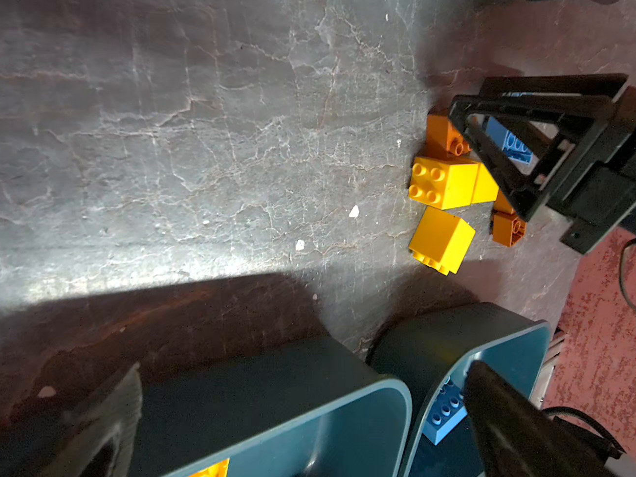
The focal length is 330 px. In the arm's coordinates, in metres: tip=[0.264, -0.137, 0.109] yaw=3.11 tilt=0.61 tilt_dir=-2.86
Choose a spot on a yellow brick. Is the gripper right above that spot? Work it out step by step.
Yellow brick: pixel (441, 240)
Spot straight below the gripper: (192, 247)
Error right in the picture ≈ 0.190 m
Error up in the picture ≈ -0.035 m (measured parallel to the ground, though from here the point appears above the landing spot)
Picture right, in the arm's axes = (cos(yaw), sin(yaw)) = (cos(3.11), sin(3.11)) = (-1.000, 0.032)
Picture up, in the arm's axes = (-sin(yaw), cos(yaw)) = (-0.032, -1.000)
Move = error right × picture right + error up × picture up = 0.190 × (-1.000, 0.032) + (-0.035) × (-0.032, -1.000) = (-0.189, 0.041) m
New position = tip + move = (0.264, -0.137) + (-0.189, 0.041) = (0.075, -0.096) m
Length of the move = √((-0.189)² + 0.041²) = 0.193 m
Lined up (within 0.02 m)? 0.193 ≥ 0.02, so no
